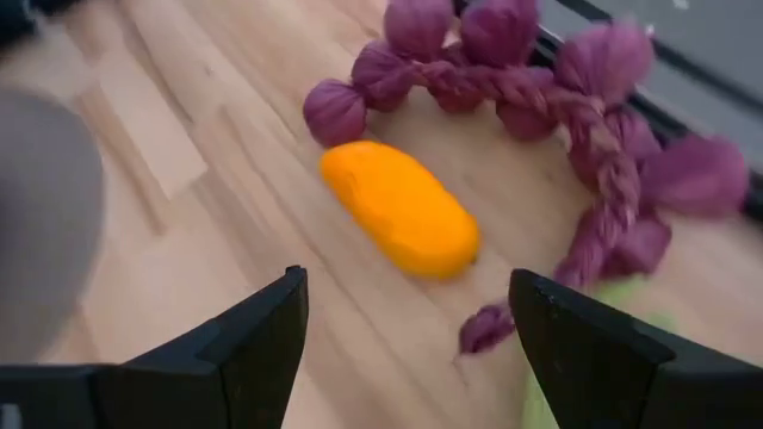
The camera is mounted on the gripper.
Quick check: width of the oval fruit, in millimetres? 53
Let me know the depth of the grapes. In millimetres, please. 237
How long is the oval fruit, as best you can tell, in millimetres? 109
